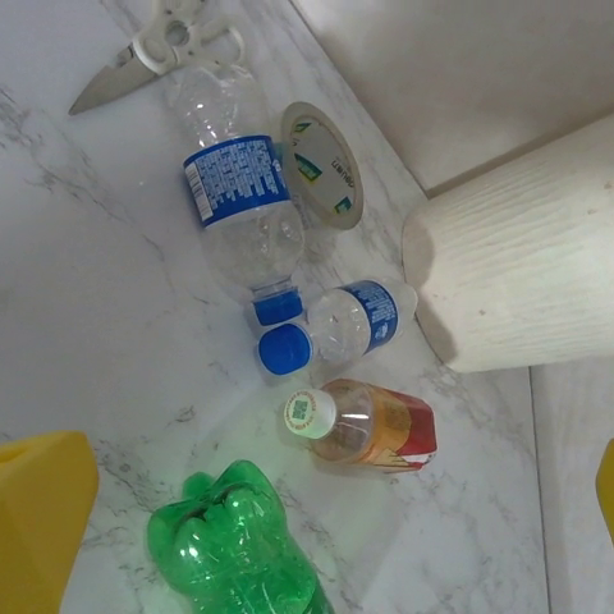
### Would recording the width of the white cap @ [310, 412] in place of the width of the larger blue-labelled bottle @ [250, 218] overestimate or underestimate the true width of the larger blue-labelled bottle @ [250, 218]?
underestimate

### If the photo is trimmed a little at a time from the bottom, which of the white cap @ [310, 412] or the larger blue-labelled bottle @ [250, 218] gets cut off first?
the white cap

